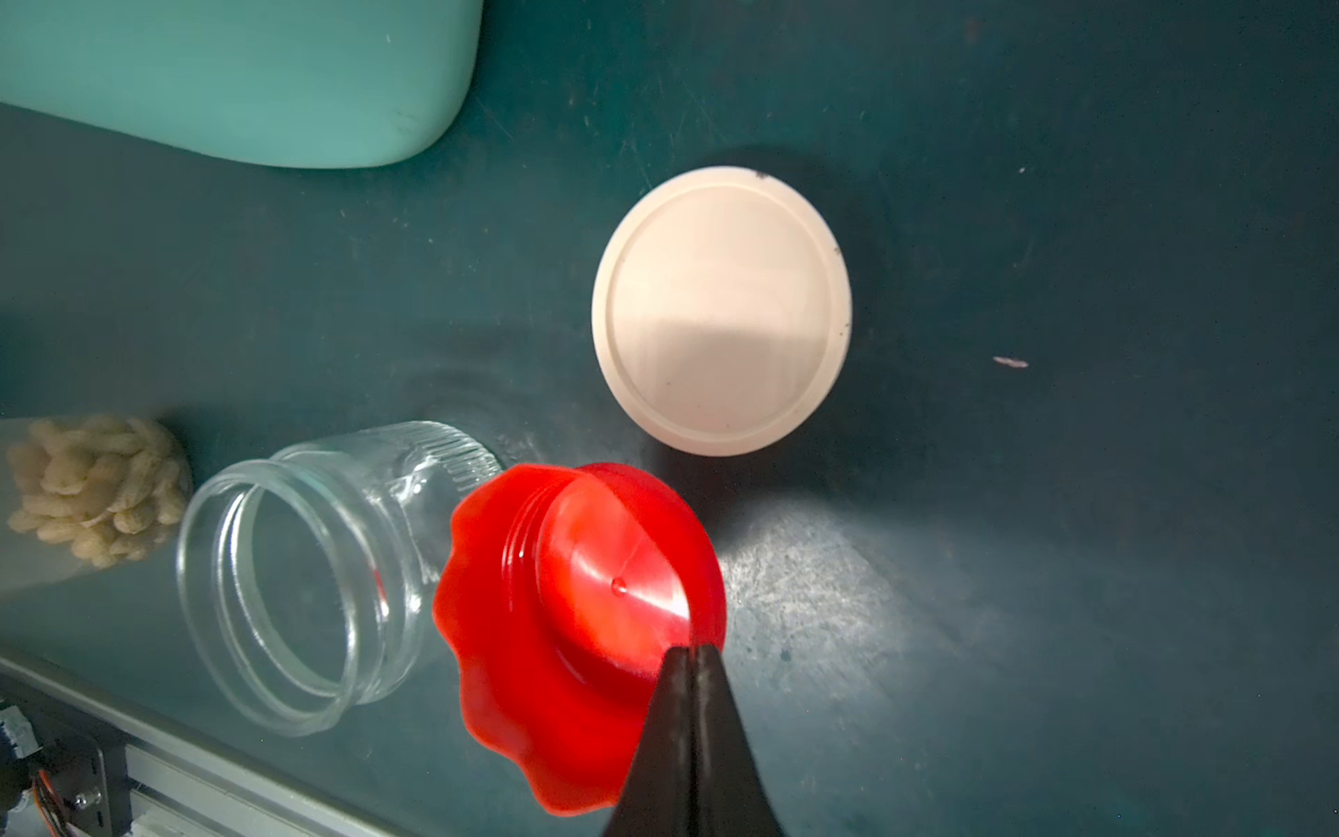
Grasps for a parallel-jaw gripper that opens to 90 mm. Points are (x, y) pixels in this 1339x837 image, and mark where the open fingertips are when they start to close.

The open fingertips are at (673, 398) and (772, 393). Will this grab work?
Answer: No

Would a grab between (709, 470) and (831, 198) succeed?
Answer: Yes

